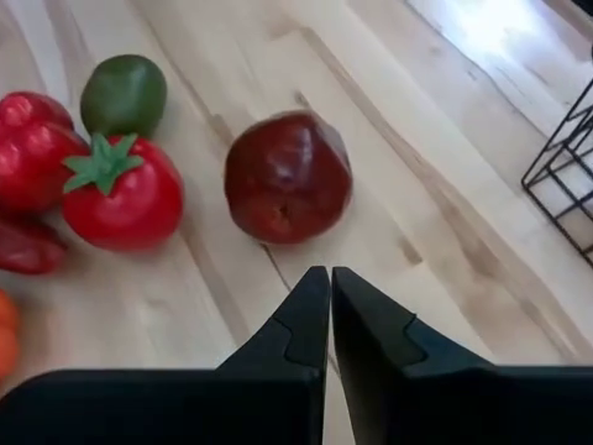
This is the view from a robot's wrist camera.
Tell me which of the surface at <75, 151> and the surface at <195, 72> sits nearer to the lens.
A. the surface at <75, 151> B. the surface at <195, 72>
A
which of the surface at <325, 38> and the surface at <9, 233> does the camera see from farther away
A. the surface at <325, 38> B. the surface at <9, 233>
A
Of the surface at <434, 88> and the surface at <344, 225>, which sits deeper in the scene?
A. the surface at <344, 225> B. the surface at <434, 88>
B
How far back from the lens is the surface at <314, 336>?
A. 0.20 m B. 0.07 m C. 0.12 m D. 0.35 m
B
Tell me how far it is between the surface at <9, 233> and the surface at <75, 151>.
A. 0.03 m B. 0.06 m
B
